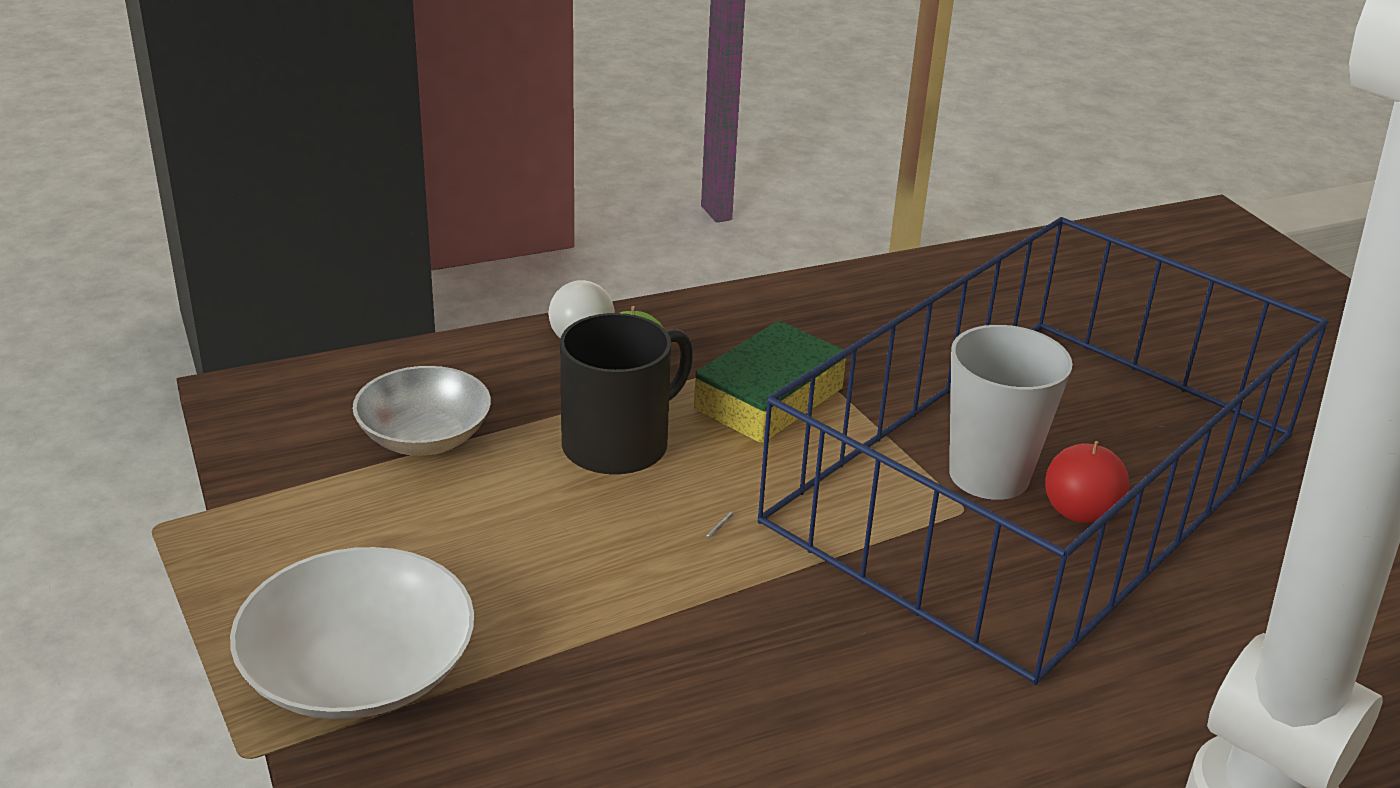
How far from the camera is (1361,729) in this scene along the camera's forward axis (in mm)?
819

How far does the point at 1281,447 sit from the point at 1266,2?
4.043m

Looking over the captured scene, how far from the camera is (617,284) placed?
313.5 cm

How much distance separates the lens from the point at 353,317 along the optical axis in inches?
101.05

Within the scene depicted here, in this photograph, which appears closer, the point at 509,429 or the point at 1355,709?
the point at 1355,709

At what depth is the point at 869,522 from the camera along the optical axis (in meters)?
1.027

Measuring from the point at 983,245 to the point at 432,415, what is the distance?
1.963 feet

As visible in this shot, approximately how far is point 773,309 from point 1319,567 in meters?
0.699

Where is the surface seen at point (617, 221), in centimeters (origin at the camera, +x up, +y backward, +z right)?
(38.8, -337.0, -18.6)

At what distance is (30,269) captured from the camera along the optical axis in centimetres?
308.6

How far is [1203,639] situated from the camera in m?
1.026

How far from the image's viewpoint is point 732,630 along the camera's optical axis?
1014 mm

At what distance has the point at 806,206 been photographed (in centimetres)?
347.0

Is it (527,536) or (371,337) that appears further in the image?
(371,337)

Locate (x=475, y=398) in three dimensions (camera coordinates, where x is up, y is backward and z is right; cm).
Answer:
(-0.4, -119.2, -17.9)

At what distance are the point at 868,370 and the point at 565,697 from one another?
45.9 centimetres

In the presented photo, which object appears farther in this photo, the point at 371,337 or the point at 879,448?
the point at 371,337

